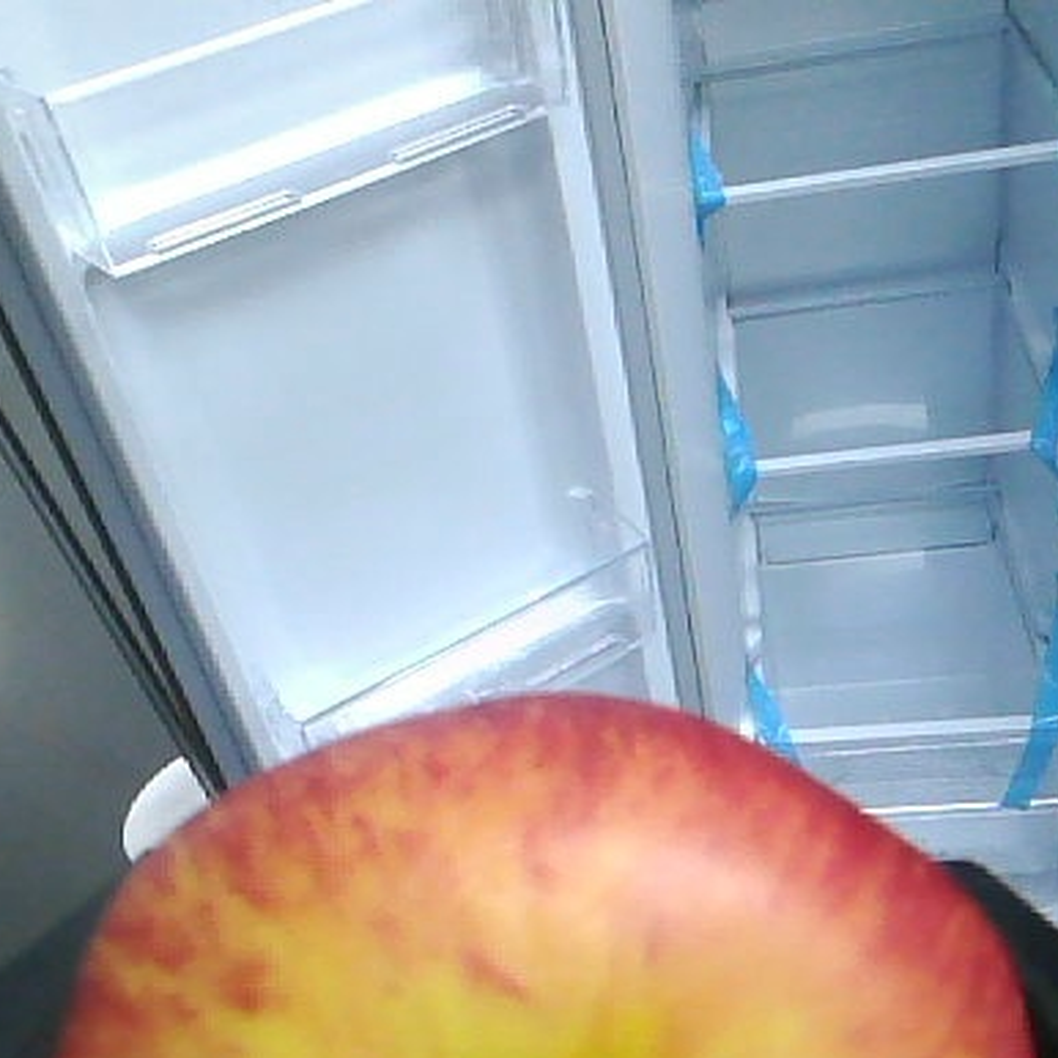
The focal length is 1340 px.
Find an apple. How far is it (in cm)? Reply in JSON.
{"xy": [530, 1018], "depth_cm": 7.8}
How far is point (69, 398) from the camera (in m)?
0.72
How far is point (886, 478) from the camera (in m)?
1.53
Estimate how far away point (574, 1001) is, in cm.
7.9
